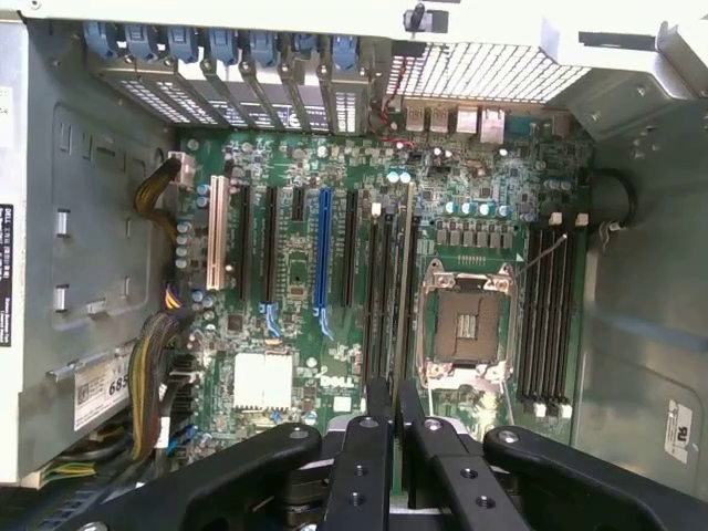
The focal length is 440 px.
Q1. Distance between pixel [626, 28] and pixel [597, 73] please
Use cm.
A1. Somewhere around 3.4 centimeters.

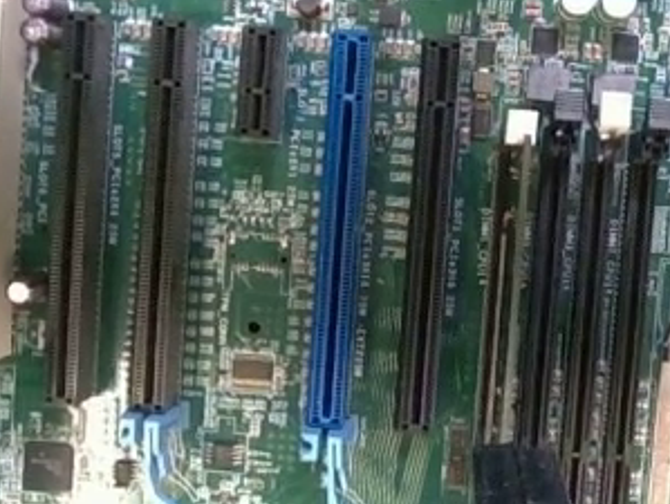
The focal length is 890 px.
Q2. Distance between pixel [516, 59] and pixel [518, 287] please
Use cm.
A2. Somewhere around 5.3 centimeters.

